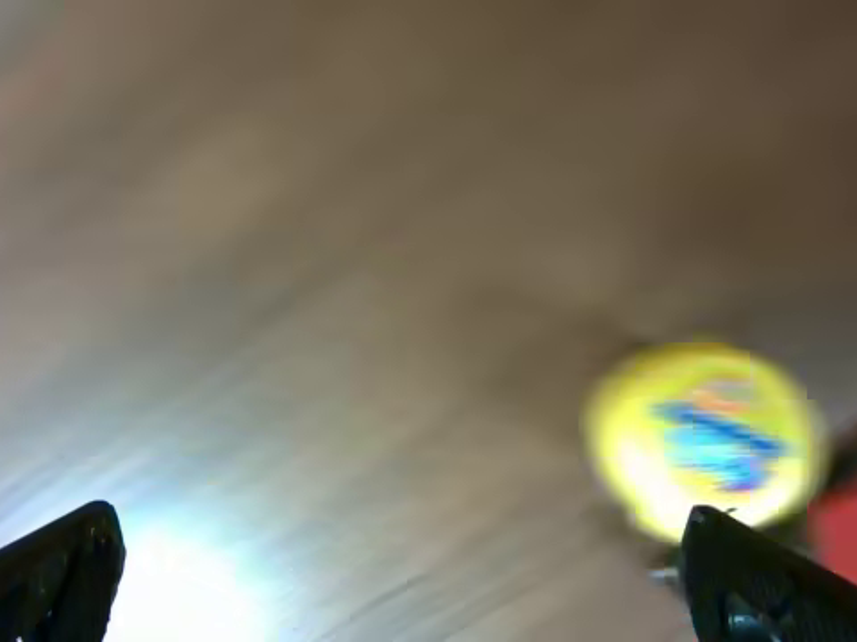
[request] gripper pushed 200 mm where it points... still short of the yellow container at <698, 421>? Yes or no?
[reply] No.
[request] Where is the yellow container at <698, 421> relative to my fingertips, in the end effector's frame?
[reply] Right 0.118 m; down 0.062 m; forward 0.122 m.
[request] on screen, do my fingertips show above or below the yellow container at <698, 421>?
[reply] Below.
